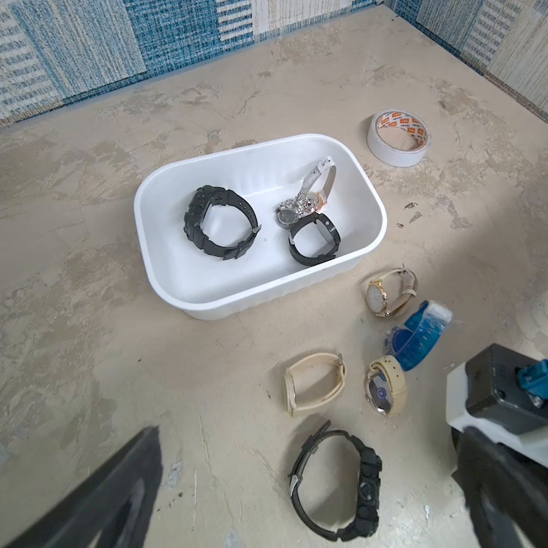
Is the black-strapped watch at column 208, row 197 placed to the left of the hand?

yes

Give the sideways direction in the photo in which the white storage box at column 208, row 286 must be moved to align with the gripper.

right

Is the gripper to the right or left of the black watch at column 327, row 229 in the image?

left

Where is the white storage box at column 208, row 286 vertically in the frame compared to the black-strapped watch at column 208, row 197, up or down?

down

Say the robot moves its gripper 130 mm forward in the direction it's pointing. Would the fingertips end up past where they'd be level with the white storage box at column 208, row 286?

no

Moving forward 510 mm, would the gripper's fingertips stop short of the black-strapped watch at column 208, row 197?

no

